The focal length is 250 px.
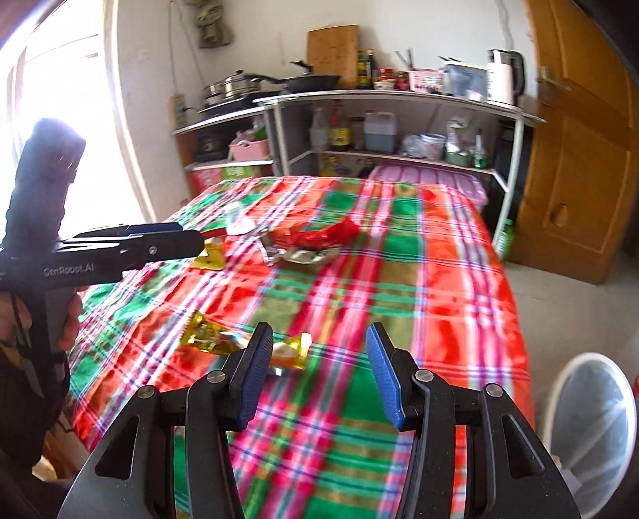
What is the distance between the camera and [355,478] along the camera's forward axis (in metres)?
0.113

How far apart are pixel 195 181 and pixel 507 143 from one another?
1.817m

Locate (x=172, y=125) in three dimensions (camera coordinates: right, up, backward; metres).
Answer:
(-0.877, 0.860, -1.108)

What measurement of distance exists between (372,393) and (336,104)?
4.251 feet

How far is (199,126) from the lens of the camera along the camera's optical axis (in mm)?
1064

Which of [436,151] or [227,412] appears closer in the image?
[227,412]

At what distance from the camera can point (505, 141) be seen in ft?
2.687

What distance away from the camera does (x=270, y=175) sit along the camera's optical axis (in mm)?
1256

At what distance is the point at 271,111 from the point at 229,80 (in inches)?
16.37

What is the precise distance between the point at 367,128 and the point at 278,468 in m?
1.311

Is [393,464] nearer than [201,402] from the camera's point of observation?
No

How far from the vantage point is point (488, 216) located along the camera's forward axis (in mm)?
1053

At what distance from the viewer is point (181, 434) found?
0.452 ft

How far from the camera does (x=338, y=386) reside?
169 millimetres

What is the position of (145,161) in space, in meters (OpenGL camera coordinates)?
(-0.994, 0.612, -1.057)

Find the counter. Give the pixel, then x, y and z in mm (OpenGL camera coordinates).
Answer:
[459,280], at (156, -13, -238)

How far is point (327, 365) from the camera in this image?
0.186 meters

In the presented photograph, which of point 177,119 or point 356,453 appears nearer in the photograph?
point 356,453
